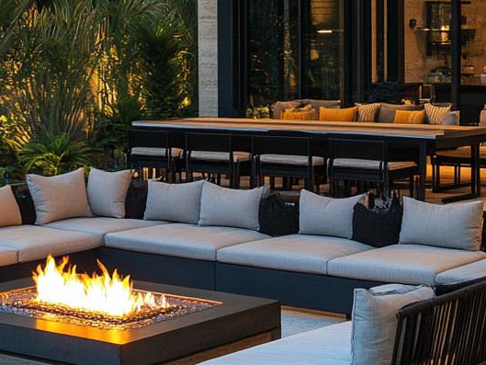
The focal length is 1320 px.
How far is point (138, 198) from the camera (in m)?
10.30
